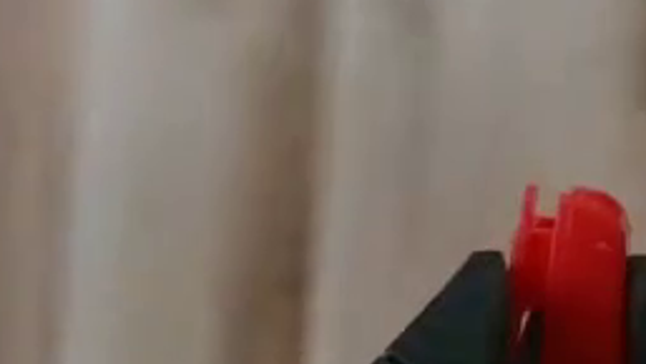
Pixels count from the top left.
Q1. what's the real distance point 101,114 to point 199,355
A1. 4.6 centimetres

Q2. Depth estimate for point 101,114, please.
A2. 15.1 centimetres

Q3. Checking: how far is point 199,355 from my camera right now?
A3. 15.2 centimetres

